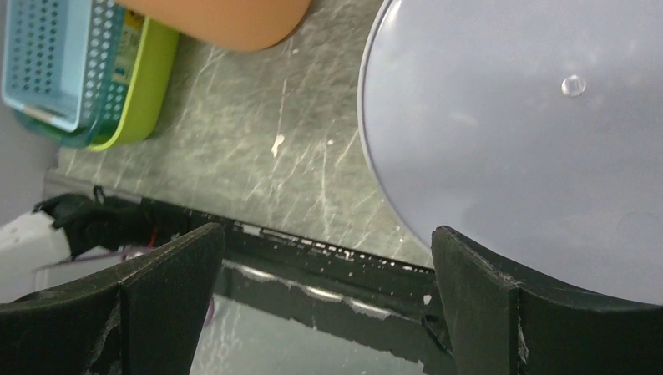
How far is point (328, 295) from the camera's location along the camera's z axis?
48.7cm

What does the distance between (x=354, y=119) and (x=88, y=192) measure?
0.546 m

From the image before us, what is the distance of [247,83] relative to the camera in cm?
54.5

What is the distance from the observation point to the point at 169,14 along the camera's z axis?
0.388m

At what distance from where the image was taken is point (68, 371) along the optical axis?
0.221 feet

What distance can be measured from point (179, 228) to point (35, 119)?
0.309 m

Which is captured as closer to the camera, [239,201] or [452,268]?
[452,268]

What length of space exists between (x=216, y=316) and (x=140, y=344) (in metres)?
0.520

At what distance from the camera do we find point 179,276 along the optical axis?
0.110 meters

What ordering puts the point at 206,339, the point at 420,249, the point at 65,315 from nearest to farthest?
the point at 65,315 < the point at 420,249 < the point at 206,339

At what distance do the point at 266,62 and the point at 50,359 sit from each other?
516 mm

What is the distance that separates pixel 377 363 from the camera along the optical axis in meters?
0.461

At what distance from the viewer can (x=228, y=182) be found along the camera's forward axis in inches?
22.09

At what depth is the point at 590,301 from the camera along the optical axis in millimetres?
70

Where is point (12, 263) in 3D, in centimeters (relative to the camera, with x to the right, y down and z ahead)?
(-39.0, 9.3, 44.9)

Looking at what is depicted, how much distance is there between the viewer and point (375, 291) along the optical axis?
1.518 ft

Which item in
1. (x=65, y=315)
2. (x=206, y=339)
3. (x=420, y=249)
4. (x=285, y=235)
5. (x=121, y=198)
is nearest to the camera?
(x=65, y=315)

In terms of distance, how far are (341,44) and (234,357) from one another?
48.1cm

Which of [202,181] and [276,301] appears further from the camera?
[202,181]

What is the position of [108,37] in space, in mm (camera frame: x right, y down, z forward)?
(-317, -214, 519)

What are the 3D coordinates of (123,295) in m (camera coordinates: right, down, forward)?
(-0.047, 0.024, 0.083)

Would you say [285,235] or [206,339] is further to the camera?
[206,339]

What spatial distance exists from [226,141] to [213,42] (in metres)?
0.144
